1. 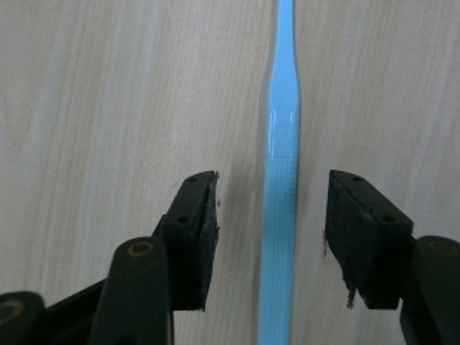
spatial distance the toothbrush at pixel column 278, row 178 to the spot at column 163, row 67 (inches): 2.5
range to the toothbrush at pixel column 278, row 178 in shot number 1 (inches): 4.8
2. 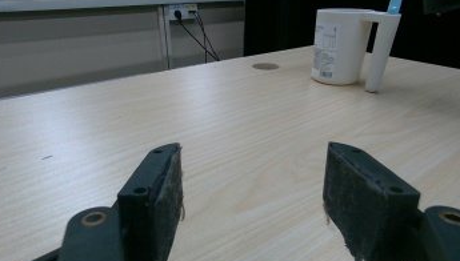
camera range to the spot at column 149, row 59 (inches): 63.9
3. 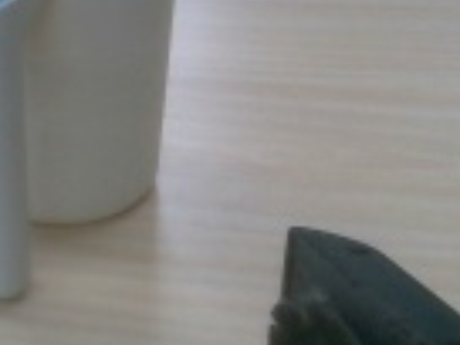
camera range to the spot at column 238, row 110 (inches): 13.1
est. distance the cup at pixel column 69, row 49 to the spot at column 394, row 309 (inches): 5.9
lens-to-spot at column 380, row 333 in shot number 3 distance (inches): 3.3
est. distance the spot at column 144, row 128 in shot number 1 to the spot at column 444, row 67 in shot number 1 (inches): 4.8
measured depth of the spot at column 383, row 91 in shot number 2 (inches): 15.8
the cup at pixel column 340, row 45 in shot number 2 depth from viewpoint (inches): 15.3
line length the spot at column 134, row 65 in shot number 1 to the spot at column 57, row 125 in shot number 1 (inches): 1.6
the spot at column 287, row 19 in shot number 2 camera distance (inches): 54.2
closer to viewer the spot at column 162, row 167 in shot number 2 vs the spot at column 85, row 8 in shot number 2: spot at column 162, row 167 in shot number 2
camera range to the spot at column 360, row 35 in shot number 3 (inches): 15.9
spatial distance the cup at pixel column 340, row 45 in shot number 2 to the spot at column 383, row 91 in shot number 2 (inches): 3.5
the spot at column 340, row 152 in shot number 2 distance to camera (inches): 3.5
